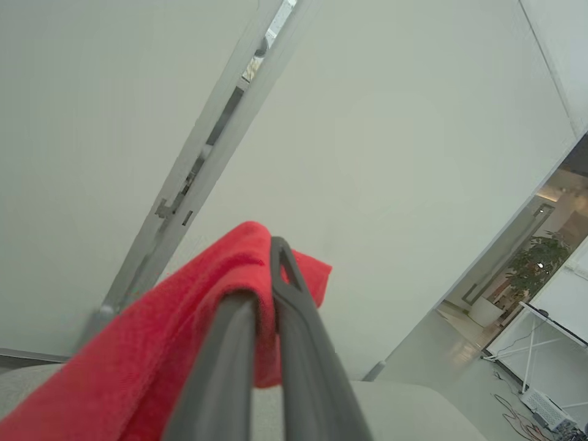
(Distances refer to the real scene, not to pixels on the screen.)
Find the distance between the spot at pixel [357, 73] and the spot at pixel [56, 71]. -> 0.505 m
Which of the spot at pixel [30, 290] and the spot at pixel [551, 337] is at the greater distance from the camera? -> The spot at pixel [551, 337]
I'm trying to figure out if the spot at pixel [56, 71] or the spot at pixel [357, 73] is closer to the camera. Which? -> The spot at pixel [56, 71]
